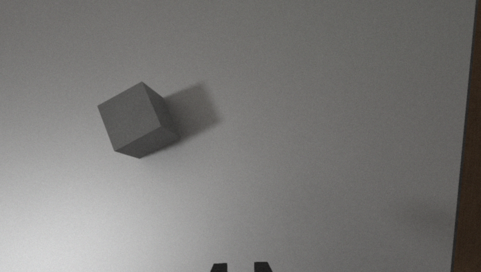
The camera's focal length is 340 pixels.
Please estimate how far the block lies ahead of the gripper tips along its pointing axis. In centimeters, please. Digits only. -> 7.8
Identify whether the block is left or right of the gripper in the image. -> left
Point [374, 75] is the target. How far do I shift sideways and vertically to align, in centimeters? -> right 7.1 / up 4.0
